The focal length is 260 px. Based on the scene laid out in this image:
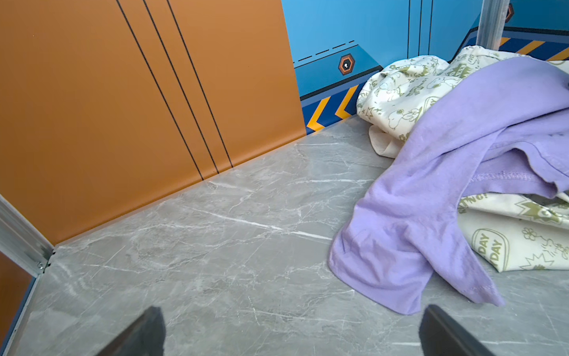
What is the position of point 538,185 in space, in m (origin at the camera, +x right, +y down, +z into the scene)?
(0.274, 0.008, 0.273)

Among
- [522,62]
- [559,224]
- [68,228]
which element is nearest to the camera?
[559,224]

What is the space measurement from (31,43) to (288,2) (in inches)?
16.85

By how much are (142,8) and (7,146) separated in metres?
0.316

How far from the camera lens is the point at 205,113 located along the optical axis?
1.840 ft

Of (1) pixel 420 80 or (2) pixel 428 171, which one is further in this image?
(1) pixel 420 80

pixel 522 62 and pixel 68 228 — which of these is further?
pixel 68 228

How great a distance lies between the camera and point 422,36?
66.9cm

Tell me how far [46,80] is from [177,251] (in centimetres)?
33.6

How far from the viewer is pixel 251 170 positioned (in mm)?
576

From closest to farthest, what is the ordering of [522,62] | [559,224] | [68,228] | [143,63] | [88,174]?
[559,224] < [522,62] < [143,63] < [88,174] < [68,228]

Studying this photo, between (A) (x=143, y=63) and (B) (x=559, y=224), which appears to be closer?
(B) (x=559, y=224)

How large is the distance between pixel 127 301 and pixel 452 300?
43.0cm

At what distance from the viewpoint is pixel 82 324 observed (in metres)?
0.388

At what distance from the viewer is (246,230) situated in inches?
17.60

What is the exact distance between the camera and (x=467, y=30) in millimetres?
715

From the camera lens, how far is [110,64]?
1.517 feet

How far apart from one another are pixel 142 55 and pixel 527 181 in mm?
591

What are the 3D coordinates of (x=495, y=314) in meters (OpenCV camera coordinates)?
(0.222, 0.134, 0.272)

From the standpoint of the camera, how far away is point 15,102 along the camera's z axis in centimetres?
44.1

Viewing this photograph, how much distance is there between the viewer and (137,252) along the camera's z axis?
1.543 feet

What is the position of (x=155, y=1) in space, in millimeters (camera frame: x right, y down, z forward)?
(-215, -276, 444)

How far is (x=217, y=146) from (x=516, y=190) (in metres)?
0.527
